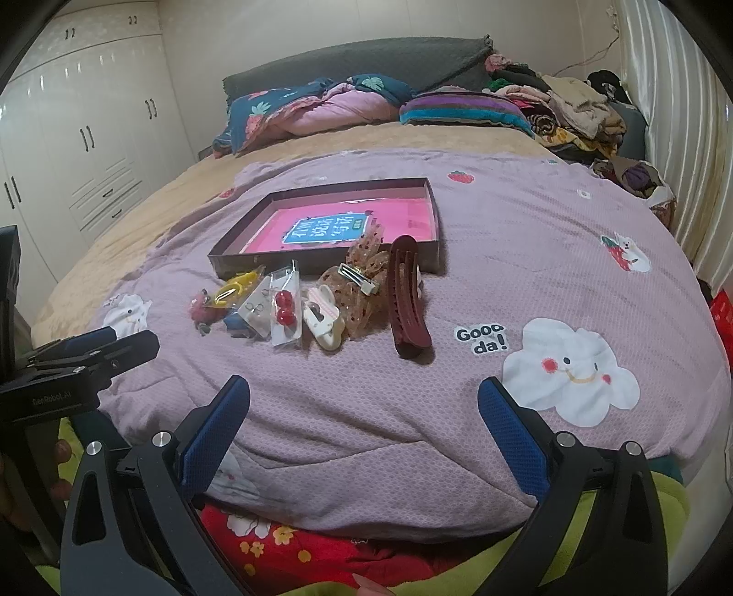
Q: Give me the range from the camera to the card at x=285, y=308.
A: approximately 25.6 cm
Q: Where along the depth axis is the spotted bow clip at x=362, y=283, counting from the camera?
A: approximately 25.6 cm
Q: I want to know how far the surface at x=319, y=85 is from the camera.
A: approximately 116.2 cm
Q: Determine whether the surface at x=369, y=107 or the surface at x=388, y=155 is closer to the camera.
A: the surface at x=388, y=155
Q: What is the distance between the card at x=285, y=308 and the spotted bow clip at x=362, y=283, measured point to point?
A: approximately 7.5 cm
Q: Give me the depth of the surface at x=284, y=372.
A: approximately 23.9 cm
